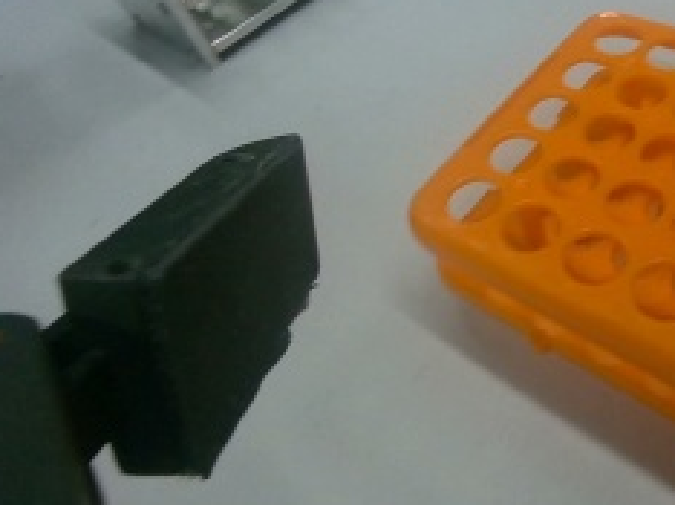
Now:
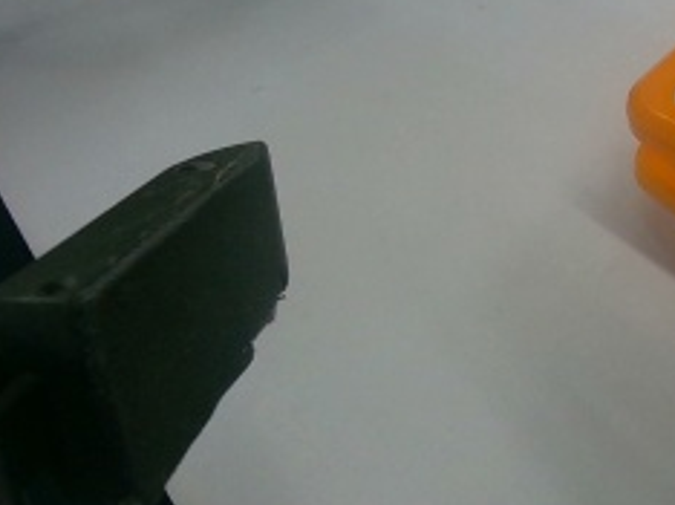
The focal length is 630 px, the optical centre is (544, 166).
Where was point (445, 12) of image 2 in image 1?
[284, 117]
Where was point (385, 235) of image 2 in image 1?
hidden
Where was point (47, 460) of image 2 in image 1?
on the gripper
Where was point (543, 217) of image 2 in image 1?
[364, 323]
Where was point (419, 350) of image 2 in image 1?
[239, 482]
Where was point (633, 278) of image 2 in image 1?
[445, 375]
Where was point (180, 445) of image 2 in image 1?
on the gripper
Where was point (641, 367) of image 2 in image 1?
[448, 468]
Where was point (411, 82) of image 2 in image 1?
hidden
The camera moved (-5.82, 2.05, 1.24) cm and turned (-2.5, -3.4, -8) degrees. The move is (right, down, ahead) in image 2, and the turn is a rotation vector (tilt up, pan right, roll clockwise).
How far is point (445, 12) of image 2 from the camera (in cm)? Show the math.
In image 1: (284, 117)
Lens distortion: small
With the camera's turn undone = (284, 117) rotated by (2.5, 3.4, 8) degrees = (336, 58)
Disparity in x = 336 - 445 = -109 px
Pixels from centre = 336 - 544 = -208 px
Depth = (focal length * move right - pixels from centre * move ahead) / disparity = (630 * (-5.82) - (-208) * 1.24) / (-109) = (-3666.6 - (-257.92)) / (-109) = -3408.68 / (-109) = 31.3 cm
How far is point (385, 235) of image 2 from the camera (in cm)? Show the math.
In image 1: hidden, so can't triangulate
Estimated depth ≈ 22.5 cm
